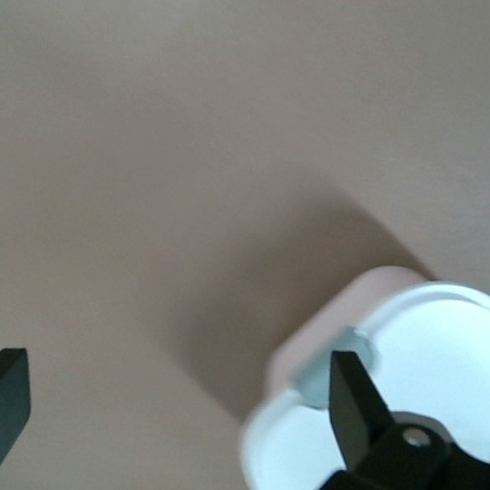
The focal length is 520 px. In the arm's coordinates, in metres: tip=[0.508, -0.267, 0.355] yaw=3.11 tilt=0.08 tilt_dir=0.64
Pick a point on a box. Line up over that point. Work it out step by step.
Box: at (473, 392)
Going straight down, the gripper lands at: (224, 195)
Offset right in the picture ≈ 0.187 m
Offset up in the picture ≈ -0.121 m
Picture right, in the arm's axes = (cos(yaw), sin(yaw)) = (cos(3.11), sin(3.11)) = (-1.000, 0.032)
Picture up, in the arm's axes = (-sin(yaw), cos(yaw)) = (-0.032, -1.000)
Move = offset right · picture right + offset up · picture up = 0.187 · (-1.000, 0.032) + (-0.121) · (-0.032, -1.000) = (-0.183, 0.127) m
Target = tip + move = (0.508, -0.267) + (-0.183, 0.127) = (0.325, -0.140) m
Length of the move = √((-0.183)² + 0.127²) = 0.223 m
Lined up before the move (within 0.02 m)? 0.223 ≥ 0.02, so no
